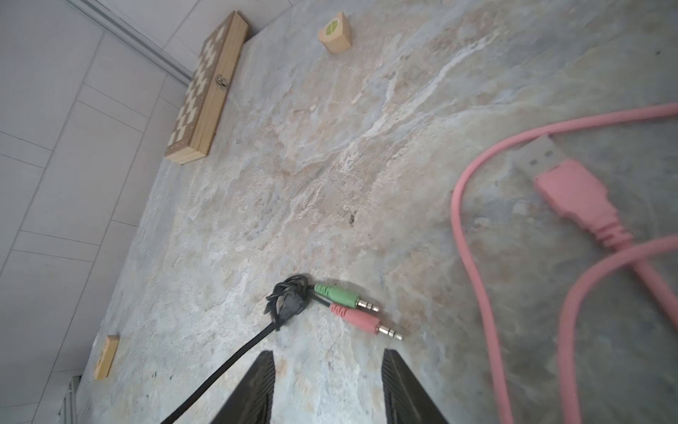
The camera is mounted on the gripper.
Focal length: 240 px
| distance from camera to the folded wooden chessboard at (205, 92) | 15.0 inches |
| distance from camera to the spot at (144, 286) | 16.3 inches |
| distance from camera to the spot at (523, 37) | 5.1 inches |
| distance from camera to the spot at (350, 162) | 7.3 inches |
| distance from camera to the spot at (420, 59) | 6.7 inches |
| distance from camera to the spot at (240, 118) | 13.6 inches |
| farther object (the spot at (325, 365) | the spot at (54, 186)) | the spot at (54, 186) |
